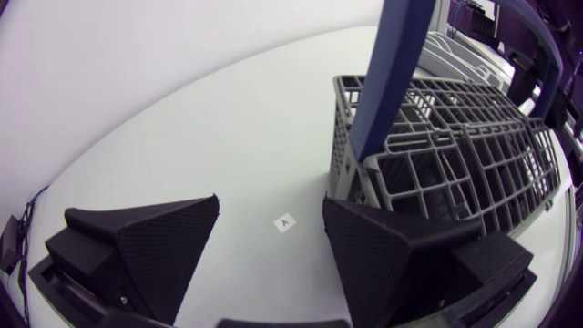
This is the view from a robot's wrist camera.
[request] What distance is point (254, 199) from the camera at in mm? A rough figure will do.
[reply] Around 219mm.
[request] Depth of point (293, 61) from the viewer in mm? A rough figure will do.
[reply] Around 433mm.
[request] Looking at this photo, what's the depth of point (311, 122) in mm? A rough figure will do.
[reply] Around 293mm.
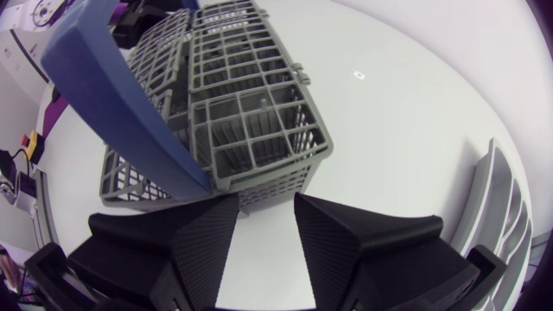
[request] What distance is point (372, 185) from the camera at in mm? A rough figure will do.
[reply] Around 202mm.
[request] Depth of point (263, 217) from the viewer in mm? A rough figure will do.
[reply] Around 197mm.
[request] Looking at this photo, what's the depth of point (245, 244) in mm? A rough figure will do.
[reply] Around 185mm.
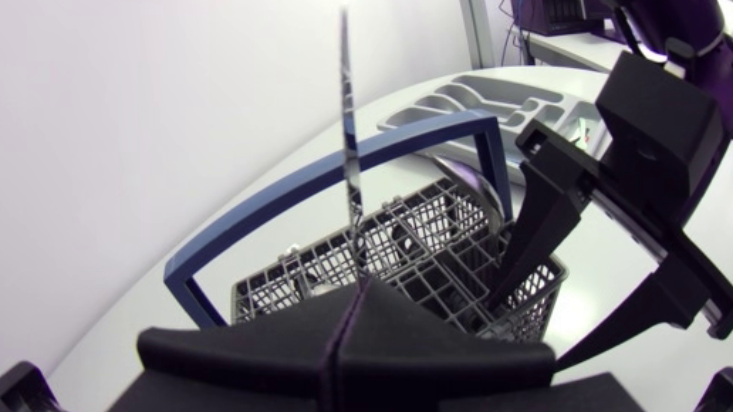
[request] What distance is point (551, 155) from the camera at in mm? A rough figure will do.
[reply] Around 145mm.
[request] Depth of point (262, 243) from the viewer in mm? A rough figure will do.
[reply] Around 492mm.
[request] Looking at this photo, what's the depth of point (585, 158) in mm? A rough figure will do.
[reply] Around 135mm.
